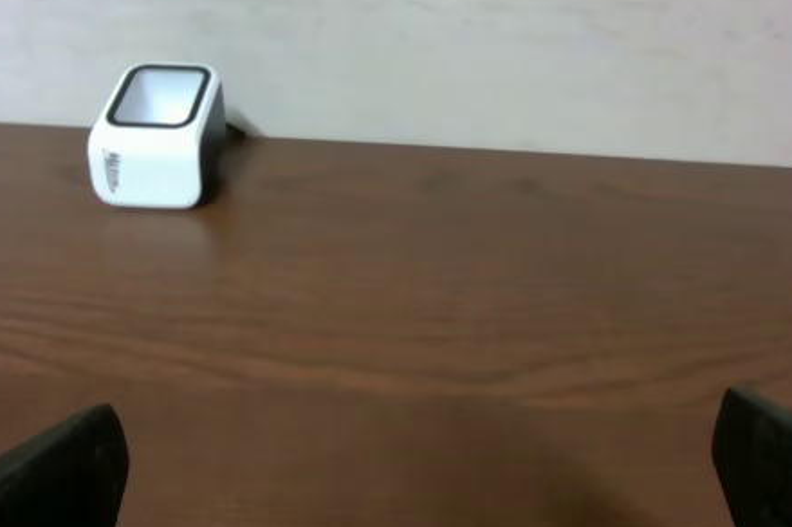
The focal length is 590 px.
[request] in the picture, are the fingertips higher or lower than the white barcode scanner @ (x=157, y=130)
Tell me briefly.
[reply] The fingertips are lower in the picture.
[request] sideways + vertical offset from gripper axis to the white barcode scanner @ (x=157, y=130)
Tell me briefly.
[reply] Go 7.8 inches left and 1.7 inches down.
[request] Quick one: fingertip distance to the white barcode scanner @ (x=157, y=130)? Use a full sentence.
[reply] The distance separating the white barcode scanner @ (x=157, y=130) from the fingertips is 16.9 inches.
